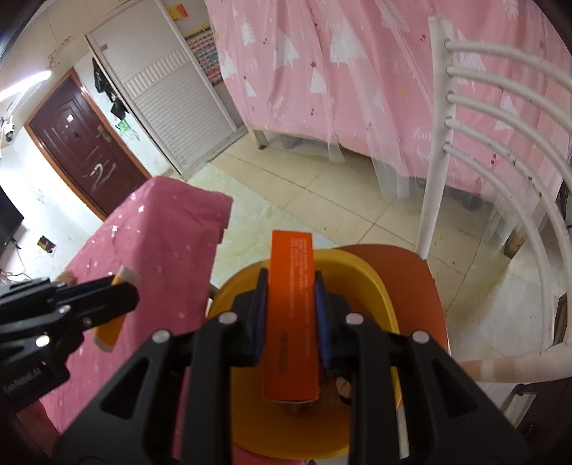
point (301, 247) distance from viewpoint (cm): 12.1
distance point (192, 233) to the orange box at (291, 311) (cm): 23.6
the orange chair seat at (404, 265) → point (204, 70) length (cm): 230.4
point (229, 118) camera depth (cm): 204.2
